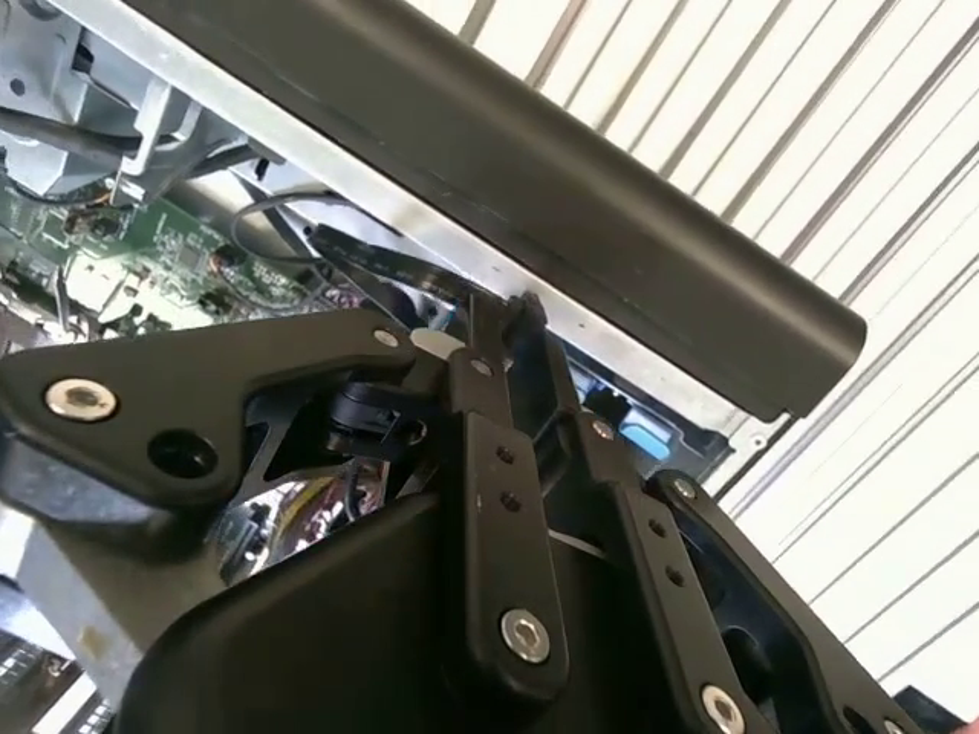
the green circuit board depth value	34 cm
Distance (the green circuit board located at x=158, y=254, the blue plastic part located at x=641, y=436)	29 cm
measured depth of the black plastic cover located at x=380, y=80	15 cm
